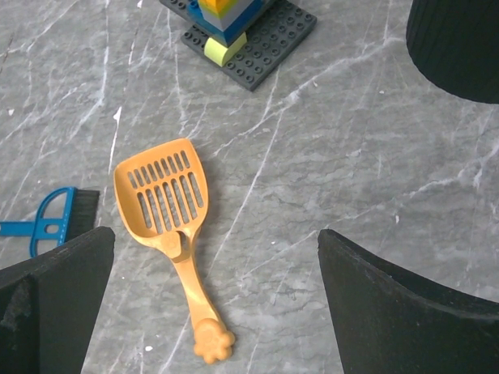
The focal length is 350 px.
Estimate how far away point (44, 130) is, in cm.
49.2
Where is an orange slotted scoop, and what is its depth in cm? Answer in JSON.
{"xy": [159, 181], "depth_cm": 41.8}
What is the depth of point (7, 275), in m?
0.09
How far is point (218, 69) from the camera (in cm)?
46.6
